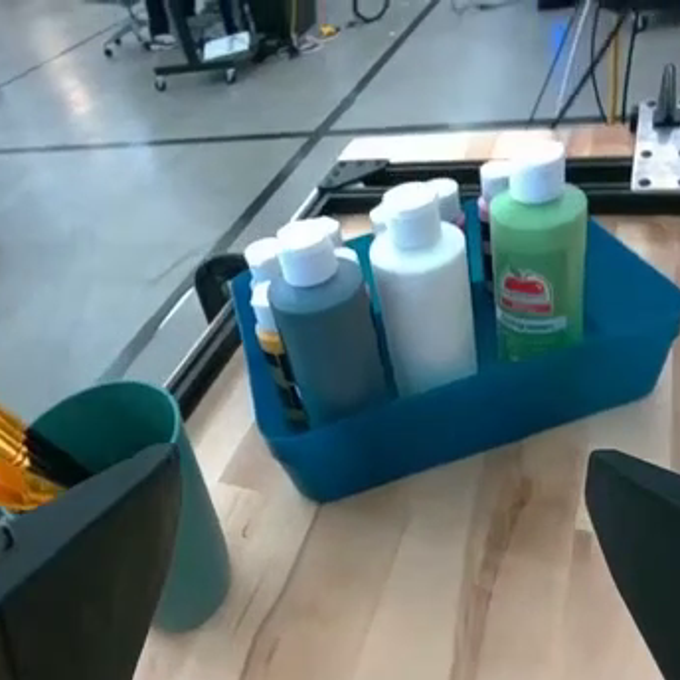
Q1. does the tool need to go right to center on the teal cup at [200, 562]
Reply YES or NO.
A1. NO

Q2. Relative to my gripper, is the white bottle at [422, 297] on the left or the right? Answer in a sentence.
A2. The white bottle at [422, 297] lies to the gripper's right.

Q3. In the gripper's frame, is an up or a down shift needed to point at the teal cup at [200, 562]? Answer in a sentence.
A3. In the gripper's frame, the vertical direction toward the teal cup at [200, 562] is down.

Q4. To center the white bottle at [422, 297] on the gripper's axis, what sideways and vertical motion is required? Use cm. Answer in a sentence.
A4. To line the gripper up with the white bottle at [422, 297] in its own frame, it should move 3.6 centimetres to the right and 2.4 centimetres down.

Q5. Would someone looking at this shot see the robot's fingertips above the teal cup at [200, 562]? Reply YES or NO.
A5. YES.

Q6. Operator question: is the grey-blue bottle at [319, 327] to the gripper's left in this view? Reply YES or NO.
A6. YES

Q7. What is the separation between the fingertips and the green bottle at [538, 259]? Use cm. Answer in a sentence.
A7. The separation between the fingertips and the green bottle at [538, 259] measures 25.1 centimetres.

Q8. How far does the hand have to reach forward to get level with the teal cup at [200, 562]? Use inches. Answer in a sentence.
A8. Depth-wise, along the approach, the teal cup at [200, 562] lies in front of the fingers by 6.7 inches.

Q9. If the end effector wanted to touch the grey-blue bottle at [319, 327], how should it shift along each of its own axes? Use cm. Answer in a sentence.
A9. The TCP reaches the grey-blue bottle at [319, 327] after a tool-frame translation of 1.5 centimetres to the left, 3.4 centimetres down and 20.0 centimetres forward.

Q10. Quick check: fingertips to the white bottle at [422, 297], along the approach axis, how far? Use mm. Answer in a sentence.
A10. Depth-wise, along the approach, the white bottle at [422, 297] lies in front of the fingers by 217 millimetres.

